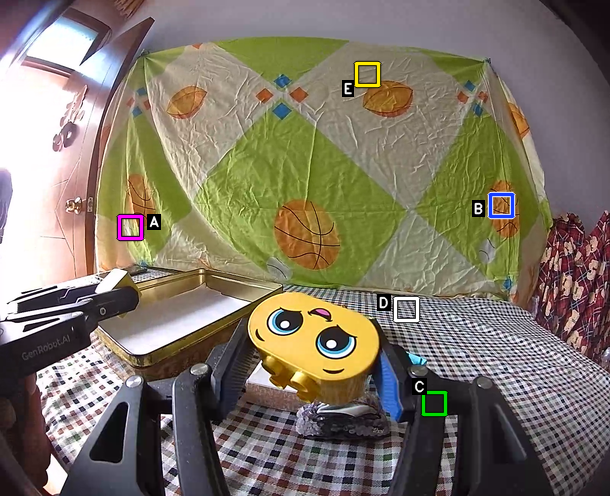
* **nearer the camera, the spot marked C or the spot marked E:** the spot marked C
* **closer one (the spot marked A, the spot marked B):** the spot marked B
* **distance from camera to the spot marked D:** 45.0 centimetres
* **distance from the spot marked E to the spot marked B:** 49.8 centimetres
